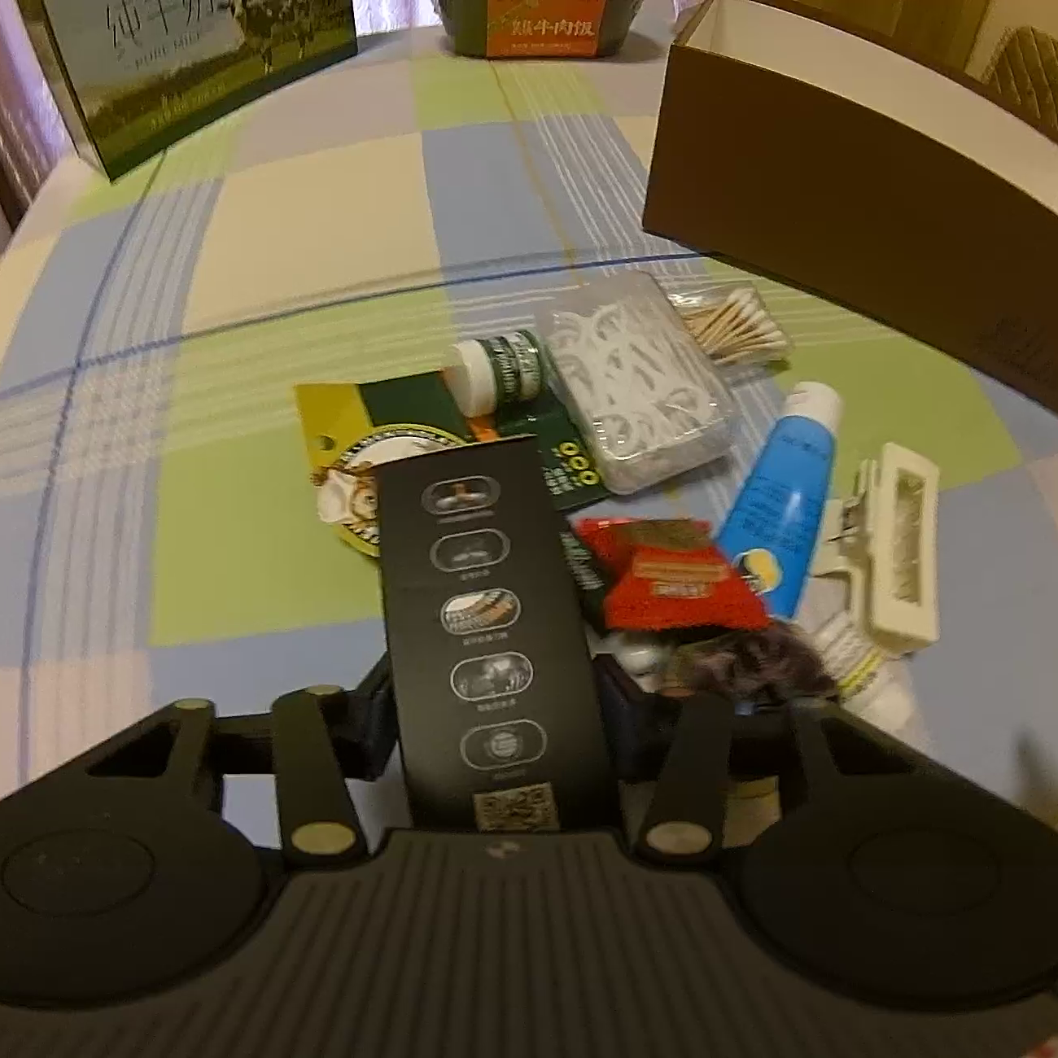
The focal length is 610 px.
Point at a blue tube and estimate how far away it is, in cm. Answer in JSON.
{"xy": [784, 497], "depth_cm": 21.7}
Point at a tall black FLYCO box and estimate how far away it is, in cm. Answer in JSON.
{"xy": [480, 601], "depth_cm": 13.2}
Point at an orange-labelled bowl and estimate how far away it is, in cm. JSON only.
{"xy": [537, 29], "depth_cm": 40.4}
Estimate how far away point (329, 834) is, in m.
0.061
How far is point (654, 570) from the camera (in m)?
0.181
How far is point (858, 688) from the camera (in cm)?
17.4
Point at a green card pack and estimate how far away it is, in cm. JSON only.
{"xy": [351, 430], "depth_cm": 23.9}
